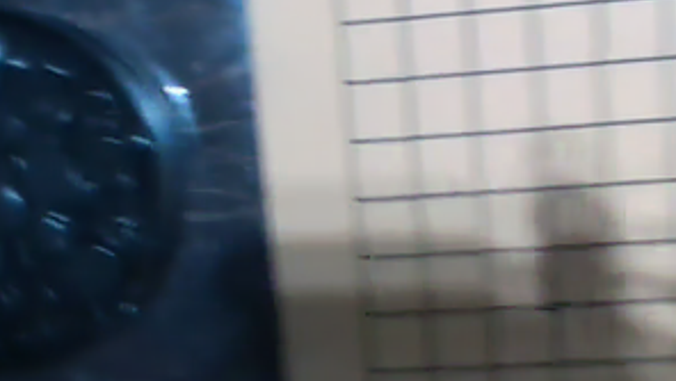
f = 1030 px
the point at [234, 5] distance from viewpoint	39.7 cm.
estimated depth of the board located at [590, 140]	40.1 cm.
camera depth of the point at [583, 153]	40.2 cm.
